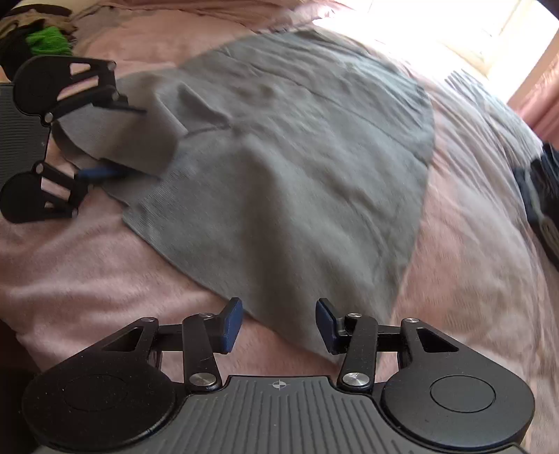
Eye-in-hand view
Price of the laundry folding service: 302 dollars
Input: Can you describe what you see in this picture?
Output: A grey garment is spread out on a pink patterned bed cover, with black gripper fingers at the bottom and another black robotic gripper at the left.
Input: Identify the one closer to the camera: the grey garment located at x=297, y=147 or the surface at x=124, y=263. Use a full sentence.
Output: Between the grey garment located at x=297, y=147 and the surface at x=124, y=263, the one closer to the camera is the surface at x=124, y=263.
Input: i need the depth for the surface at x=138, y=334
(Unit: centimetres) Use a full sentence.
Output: Seen from the camera, the surface at x=138, y=334 lies at a depth of 8.2 cm.
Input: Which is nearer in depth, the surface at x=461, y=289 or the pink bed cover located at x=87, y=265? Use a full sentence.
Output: From the camera's viewpoint, the closer of the surface at x=461, y=289 and the pink bed cover located at x=87, y=265 is the pink bed cover located at x=87, y=265.
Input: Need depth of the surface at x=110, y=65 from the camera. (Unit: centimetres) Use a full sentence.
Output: The camera sees the surface at x=110, y=65 at a depth of 14.2 cm.
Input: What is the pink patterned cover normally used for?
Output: It is normally used to cover a bed.
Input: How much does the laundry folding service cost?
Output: 302 dollars
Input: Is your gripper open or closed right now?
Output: My gripper is open.
